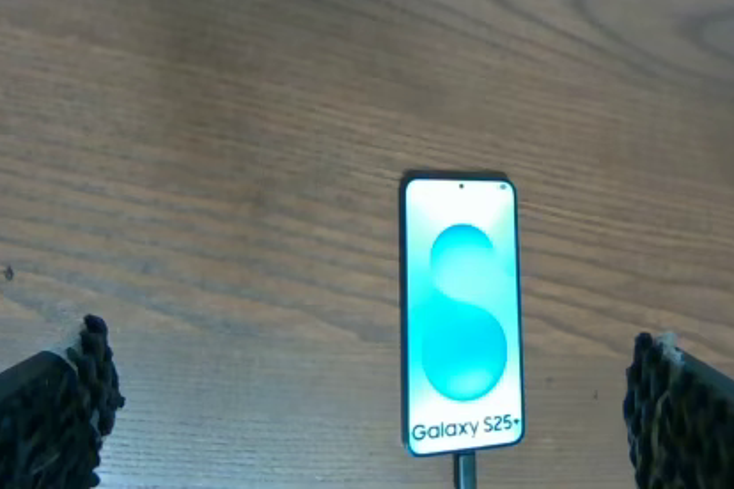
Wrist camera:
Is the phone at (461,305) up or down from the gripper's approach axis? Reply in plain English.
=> In the end effector's frame, pointing straight at the phone at (461,305) requires the gripper to move down.
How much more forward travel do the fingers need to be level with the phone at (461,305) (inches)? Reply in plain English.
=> In the gripper's forward direction, the gap from the tips to the phone at (461,305) measures 7.7 in.
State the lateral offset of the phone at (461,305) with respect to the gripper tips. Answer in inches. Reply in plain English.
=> The lateral offset of the phone at (461,305) from the gripper fingertips is 2.0 in to the right.
